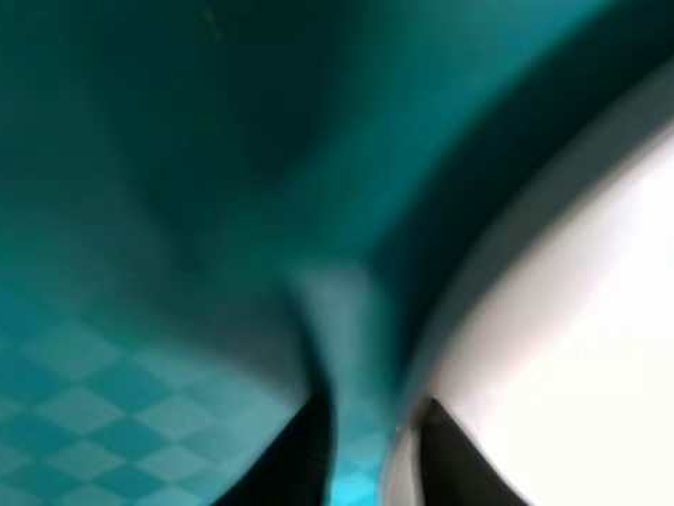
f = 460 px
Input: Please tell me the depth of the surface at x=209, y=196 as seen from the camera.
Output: about 2.6 in
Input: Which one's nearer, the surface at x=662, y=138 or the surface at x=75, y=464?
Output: the surface at x=662, y=138
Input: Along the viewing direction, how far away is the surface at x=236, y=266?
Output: about 2.9 in
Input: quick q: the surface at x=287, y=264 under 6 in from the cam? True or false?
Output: true
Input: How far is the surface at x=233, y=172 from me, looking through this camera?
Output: about 2.5 in
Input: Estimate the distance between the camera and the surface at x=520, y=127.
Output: about 2.4 in
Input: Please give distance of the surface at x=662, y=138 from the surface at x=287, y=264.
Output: about 2.3 in
